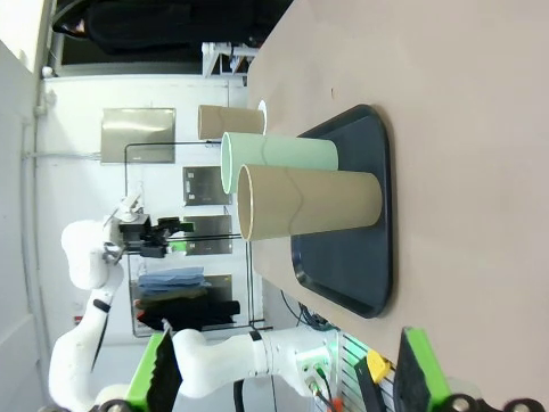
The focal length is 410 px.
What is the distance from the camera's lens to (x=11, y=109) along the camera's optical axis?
3.20 meters

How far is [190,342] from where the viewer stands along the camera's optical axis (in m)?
0.89

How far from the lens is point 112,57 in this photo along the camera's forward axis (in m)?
4.20

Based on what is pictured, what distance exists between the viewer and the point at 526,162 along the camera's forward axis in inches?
10.49

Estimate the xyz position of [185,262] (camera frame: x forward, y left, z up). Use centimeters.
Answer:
(415.6, 92.0, -57.4)

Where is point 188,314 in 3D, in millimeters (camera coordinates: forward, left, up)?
(4086, 887, -1110)

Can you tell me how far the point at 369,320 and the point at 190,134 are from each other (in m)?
4.05

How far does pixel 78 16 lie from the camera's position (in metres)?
2.14

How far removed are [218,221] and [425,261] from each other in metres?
3.99

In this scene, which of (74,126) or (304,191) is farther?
(74,126)

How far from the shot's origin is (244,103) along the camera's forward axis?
14.764ft

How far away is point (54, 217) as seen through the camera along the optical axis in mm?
3893

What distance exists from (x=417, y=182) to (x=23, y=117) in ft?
13.61

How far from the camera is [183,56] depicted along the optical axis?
14.396 ft

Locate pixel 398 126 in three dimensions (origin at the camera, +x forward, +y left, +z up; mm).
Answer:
(436, -135, 88)

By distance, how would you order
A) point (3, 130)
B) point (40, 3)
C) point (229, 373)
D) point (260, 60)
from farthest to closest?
1. point (40, 3)
2. point (3, 130)
3. point (260, 60)
4. point (229, 373)

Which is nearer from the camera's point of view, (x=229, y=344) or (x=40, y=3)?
(x=229, y=344)

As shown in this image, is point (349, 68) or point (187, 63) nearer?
point (349, 68)

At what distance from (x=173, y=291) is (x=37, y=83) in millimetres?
2708

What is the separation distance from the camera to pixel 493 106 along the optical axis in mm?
296

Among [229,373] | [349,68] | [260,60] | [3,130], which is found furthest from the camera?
[3,130]

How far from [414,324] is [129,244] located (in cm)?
72.2

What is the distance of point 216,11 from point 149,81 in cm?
230.8
